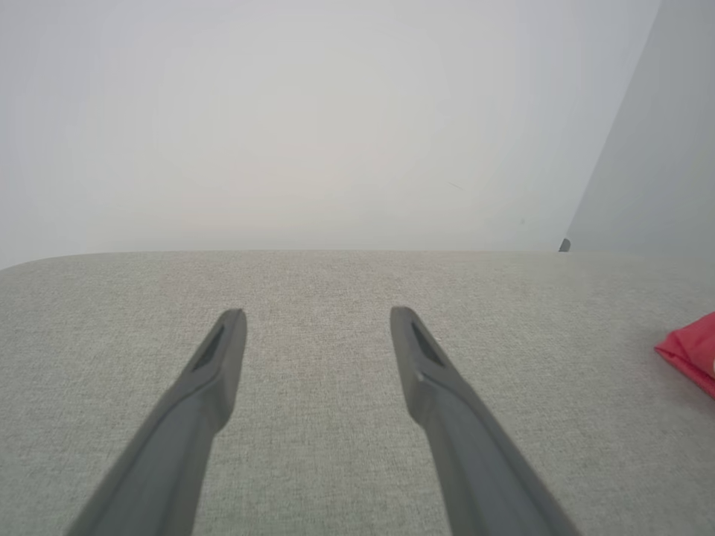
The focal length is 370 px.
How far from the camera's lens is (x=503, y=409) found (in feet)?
0.812

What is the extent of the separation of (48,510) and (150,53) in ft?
1.759

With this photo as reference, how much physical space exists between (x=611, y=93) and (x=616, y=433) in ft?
1.956

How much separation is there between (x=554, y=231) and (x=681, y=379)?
1.669 ft

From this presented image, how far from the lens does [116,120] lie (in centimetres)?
51.2

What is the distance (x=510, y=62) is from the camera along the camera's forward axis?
0.565m

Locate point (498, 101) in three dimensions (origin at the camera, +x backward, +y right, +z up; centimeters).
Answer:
(-59.4, 22.3, 26.4)

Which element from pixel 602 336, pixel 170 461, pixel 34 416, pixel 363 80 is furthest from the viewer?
pixel 363 80

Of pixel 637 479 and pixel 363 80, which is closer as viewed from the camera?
pixel 637 479

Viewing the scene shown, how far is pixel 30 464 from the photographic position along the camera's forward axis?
188mm

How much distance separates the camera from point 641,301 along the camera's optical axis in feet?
1.246

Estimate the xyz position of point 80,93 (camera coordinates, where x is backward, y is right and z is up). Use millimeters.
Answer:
(-483, -398, 253)

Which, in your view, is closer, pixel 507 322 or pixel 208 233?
pixel 507 322

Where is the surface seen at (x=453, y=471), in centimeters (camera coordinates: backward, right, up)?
(-7.0, 1.7, -3.7)

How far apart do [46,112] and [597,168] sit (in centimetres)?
90.9

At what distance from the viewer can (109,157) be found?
0.536m

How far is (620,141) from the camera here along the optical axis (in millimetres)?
646

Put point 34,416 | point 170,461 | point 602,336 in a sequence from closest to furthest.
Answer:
1. point 170,461
2. point 34,416
3. point 602,336

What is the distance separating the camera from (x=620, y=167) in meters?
0.650

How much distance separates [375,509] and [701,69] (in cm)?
70.3

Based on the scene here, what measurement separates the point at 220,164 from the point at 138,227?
0.186m

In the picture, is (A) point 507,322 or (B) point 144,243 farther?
(B) point 144,243

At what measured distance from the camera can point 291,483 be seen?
19.7cm
